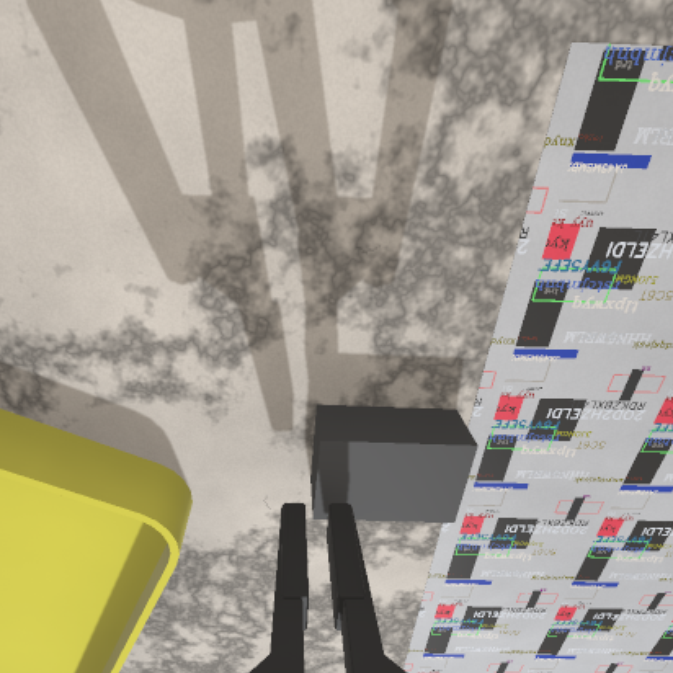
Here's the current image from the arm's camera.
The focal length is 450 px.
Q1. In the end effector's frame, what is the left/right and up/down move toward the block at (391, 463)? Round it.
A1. right: 1 in and up: 1 in

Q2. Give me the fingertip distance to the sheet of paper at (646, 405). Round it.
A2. 5 in

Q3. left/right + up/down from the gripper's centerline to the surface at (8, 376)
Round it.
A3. left: 4 in and up: 1 in

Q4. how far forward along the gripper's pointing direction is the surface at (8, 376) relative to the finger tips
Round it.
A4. 1 in

